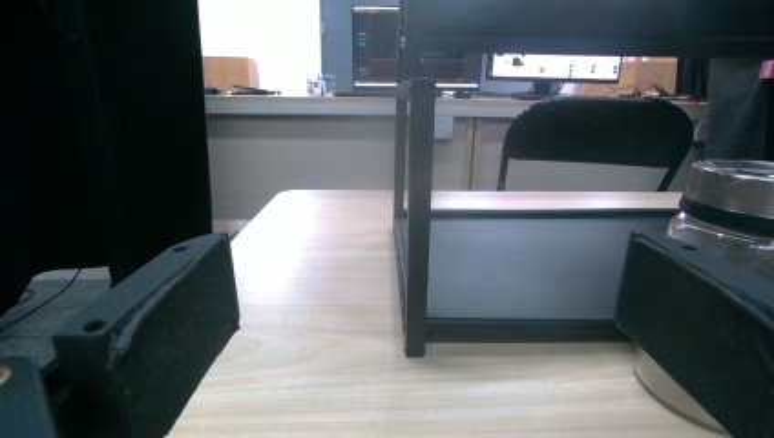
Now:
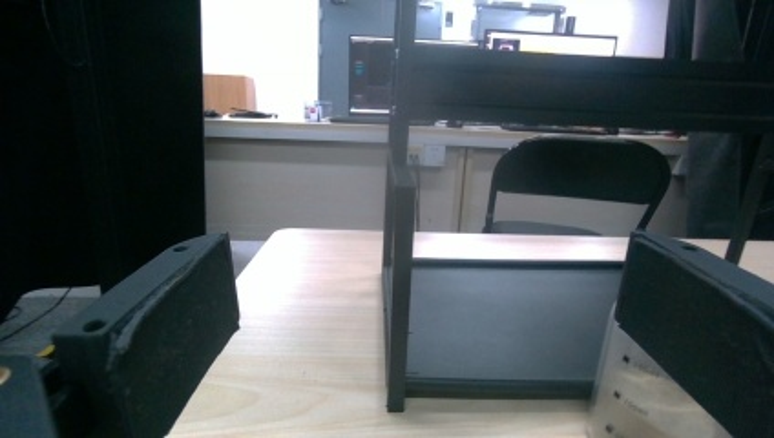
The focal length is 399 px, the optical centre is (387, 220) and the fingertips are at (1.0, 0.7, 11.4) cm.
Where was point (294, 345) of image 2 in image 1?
[300, 294]
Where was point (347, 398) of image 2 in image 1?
[360, 344]
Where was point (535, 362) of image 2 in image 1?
[569, 303]
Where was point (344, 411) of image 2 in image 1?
[357, 356]
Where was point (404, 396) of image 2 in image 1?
[424, 341]
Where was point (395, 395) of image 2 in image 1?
[414, 339]
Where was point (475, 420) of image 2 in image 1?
[506, 363]
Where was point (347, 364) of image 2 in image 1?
[359, 311]
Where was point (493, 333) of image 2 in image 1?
[520, 276]
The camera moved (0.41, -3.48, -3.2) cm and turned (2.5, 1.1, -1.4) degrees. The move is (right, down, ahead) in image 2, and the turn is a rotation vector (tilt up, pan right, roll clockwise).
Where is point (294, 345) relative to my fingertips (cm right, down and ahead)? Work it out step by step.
Same point in image 1: (300, 294)
Lens distortion: small
With the camera's turn undone = (300, 294) rotated by (-2.5, -1.1, 1.4) degrees = (289, 310)
Disparity in y = 310 - 345 = -35 px
Pixels from centre = 310 - 220 = 90 px
Depth = (focal length * move down - pixels from centre * move ahead) / disparity = (399 * (-3.48) - 90 * (-3.2)) / (-35) = (-1388.52 - (-288)) / (-35) = -1100.52 / (-35) = 31.4 cm
Right of the camera = (x - centre x) * depth / focal length = (294 - 387) * 31.4 / 399 = -7.3 cm
Down from the camera = (y - centre y) * depth / focal length = (345 - 220) * 31.4 / 399 = 9.8 cm
From the fingertips = (right, down, depth) - fingertips = (-7.3, 9.8, 31.4) - (1.0, 0.7, 11.4) = (-8.3, 9.1, 20.0) cm
Between the fingers? no
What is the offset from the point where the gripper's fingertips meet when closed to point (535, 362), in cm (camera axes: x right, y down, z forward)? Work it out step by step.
Same point in image 1: (569, 303)
Lens distortion: small
With the camera's turn undone = (569, 303) rotated by (-2.5, -1.1, 1.4) degrees = (559, 325)
Disparity in y = 325 - 362 = -37 px
Pixels from centre = 325 - 220 = 105 px
Depth = (focal length * move down - pixels from centre * move ahead) / disparity = (399 * (-3.48) - 105 * (-3.2)) / (-37) = (-1388.52 - (-336)) / (-37) = -1052.52 / (-37) = 28.4 cm
Right of the camera: about 10.7 cm
Down from the camera: about 10.2 cm
From the fingertips = (right, down, depth) - fingertips = (10.7, 10.2, 28.4) - (1.0, 0.7, 11.4) = (9.7, 9.5, 17.0) cm
Between the fingers? no
